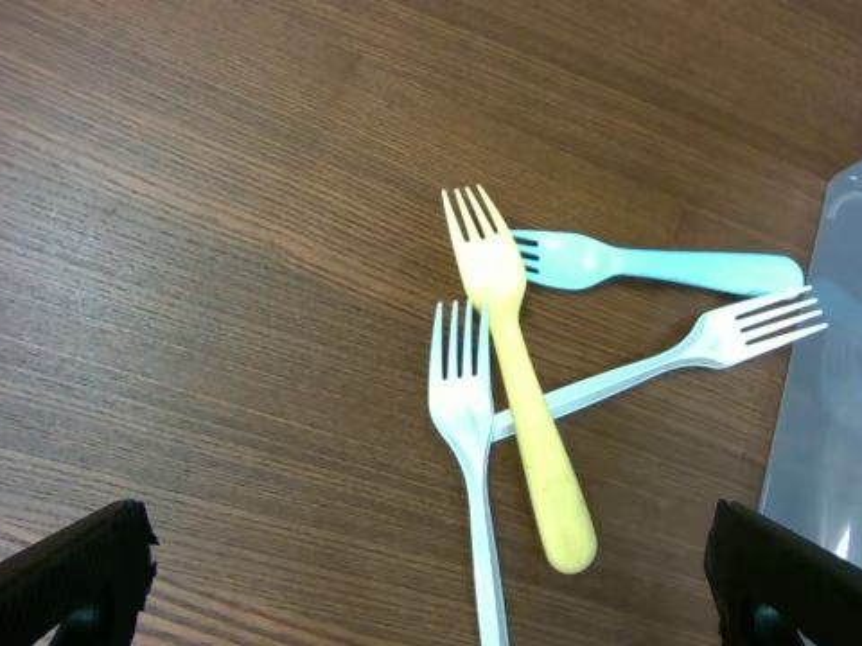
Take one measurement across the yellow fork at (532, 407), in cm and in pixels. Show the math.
True span ≈ 15.9 cm
Edge pixels: (466, 188), (582, 569)
Span in the image = sqrt((582 - 466)^2 + (569 - 188)^2) = 398 px
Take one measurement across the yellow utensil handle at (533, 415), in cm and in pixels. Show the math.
True span ≈ 10.4 cm
Edge pixels: (505, 317), (578, 572)
Span in the image = sqrt((578 - 505)^2 + (572 - 317)^2) = 265 px
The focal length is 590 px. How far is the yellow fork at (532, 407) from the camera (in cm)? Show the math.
Distance from the camera = focal length * true span / span in the image = 590 * 15.9 / 398 = 23.6 cm
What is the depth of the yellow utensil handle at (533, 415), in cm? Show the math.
Distance from the camera = focal length * true span / span in the image = 590 * 10.4 / 265 = 23.2 cm
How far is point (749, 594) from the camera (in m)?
0.083
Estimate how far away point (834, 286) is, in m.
0.278
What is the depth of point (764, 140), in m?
0.296
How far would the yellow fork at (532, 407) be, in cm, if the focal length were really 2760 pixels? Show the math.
Distance from the camera = focal length * true span / span in the image = 2760 * 15.9 / 398 = 110.3 cm
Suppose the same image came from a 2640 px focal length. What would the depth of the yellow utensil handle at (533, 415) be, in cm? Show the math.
Distance from the camera = focal length * true span / span in the image = 2640 * 10.4 / 265 = 103.6 cm
